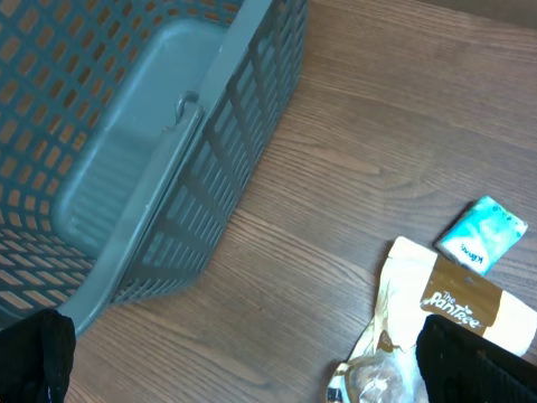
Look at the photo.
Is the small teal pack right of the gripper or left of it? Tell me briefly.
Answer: From what I can see, right.
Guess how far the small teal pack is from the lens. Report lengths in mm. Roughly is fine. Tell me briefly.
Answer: Around 377 mm.
